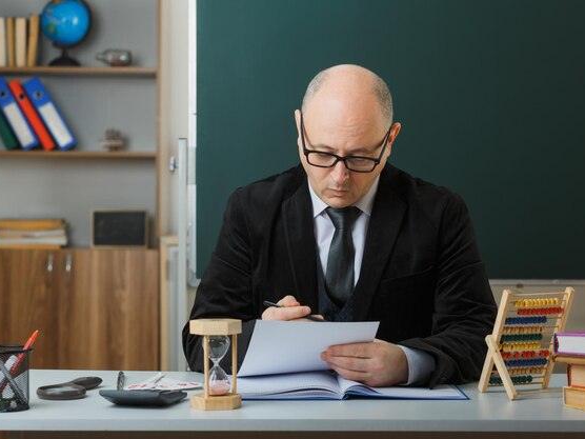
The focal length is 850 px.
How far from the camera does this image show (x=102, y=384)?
177 centimetres

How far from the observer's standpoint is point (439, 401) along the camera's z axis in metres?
1.60

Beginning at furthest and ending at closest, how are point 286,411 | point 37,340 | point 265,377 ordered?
point 37,340 → point 265,377 → point 286,411

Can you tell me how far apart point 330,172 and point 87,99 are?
285cm

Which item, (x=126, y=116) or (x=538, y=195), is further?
(x=126, y=116)

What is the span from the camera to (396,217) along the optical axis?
219cm

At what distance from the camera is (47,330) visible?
4.13 metres

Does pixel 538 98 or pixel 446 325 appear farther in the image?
pixel 538 98

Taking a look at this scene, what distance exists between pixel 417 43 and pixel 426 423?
89.7 inches

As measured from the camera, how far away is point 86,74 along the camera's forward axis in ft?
14.6

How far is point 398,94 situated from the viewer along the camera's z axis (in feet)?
11.2

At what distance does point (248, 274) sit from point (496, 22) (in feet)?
5.87

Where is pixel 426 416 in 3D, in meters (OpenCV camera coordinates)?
(0.23, 0.33, 1.43)

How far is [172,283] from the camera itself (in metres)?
4.08

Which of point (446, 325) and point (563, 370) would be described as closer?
point (446, 325)

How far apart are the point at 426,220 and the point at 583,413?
2.57ft

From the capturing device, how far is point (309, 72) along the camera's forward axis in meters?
3.40

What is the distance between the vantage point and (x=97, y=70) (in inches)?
169

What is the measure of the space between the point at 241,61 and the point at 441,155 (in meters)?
0.89

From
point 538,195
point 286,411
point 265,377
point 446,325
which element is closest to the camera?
point 286,411

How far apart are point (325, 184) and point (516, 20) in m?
1.78

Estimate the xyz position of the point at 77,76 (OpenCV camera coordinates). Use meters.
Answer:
(-1.14, -0.76, 4.51)

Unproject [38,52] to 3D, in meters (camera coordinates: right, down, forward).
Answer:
(-1.34, -0.88, 4.49)
